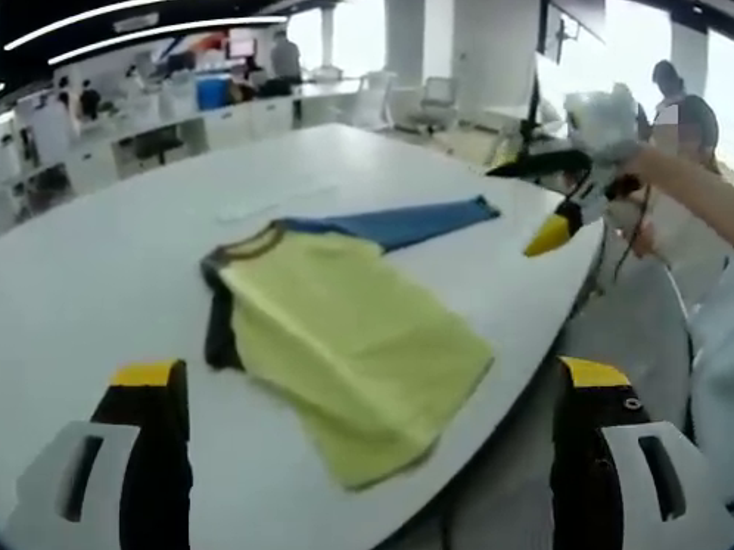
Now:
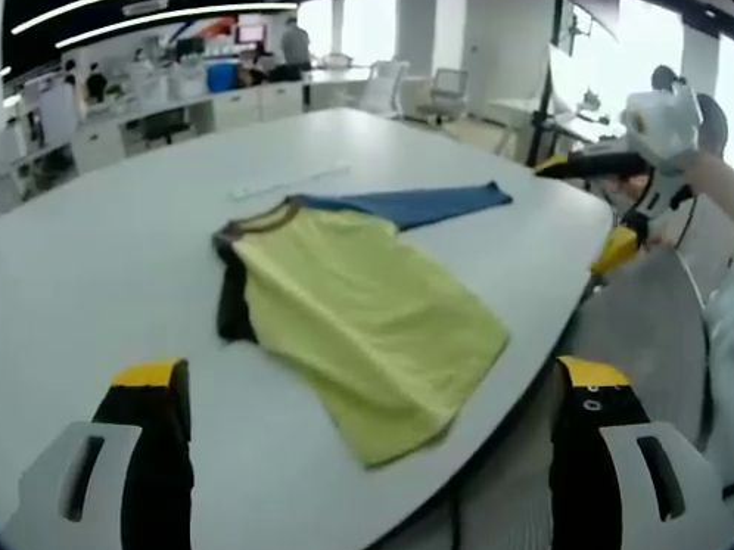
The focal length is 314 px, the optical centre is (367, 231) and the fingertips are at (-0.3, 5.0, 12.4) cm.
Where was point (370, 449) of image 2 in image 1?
[351, 473]
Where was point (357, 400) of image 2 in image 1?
[338, 426]
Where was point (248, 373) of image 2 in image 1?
[235, 400]
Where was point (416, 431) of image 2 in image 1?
[397, 454]
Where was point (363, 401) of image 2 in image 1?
[344, 427]
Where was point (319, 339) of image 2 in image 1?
[301, 366]
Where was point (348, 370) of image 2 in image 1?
[330, 397]
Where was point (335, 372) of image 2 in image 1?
[317, 399]
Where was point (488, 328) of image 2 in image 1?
[471, 349]
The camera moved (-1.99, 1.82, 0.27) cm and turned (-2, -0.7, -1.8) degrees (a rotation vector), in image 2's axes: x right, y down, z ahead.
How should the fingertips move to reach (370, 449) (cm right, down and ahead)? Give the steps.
Match in image 1: (351, 473)
Lens distortion: too large to triangulate
Estimated depth ≈ 21.6 cm
Right of the camera ≈ 0.2 cm
Down from the camera ≈ 18.3 cm
Offset = (right, down, depth) - fingertips = (0.2, 18.3, 21.6) - (-0.3, 5.0, 12.4) = (0.5, 13.3, 9.2) cm
Between the fingers? no
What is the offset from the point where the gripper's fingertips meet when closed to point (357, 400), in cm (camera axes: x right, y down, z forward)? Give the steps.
Match in image 1: (338, 426)
Lens distortion: too large to triangulate
Estimated depth ≈ 25.3 cm
Right of the camera ≈ -0.9 cm
Down from the camera ≈ 15.2 cm
Offset = (right, down, depth) - fingertips = (-0.9, 15.2, 25.3) - (-0.3, 5.0, 12.4) = (-0.6, 10.2, 12.9) cm
Between the fingers? no
